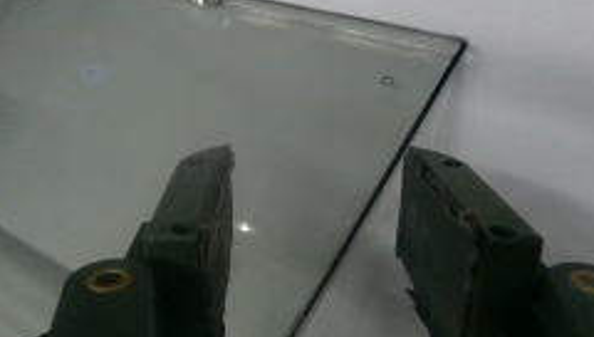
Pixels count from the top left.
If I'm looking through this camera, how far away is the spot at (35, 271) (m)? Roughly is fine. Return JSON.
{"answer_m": 0.16}
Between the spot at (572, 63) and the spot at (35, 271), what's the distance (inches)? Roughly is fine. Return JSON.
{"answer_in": 6}
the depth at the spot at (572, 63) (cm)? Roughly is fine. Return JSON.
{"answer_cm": 14}
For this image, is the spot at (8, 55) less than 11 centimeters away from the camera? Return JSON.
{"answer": false}
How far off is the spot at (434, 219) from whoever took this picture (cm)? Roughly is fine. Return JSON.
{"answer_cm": 8}
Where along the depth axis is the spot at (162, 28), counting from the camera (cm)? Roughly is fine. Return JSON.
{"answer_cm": 18}
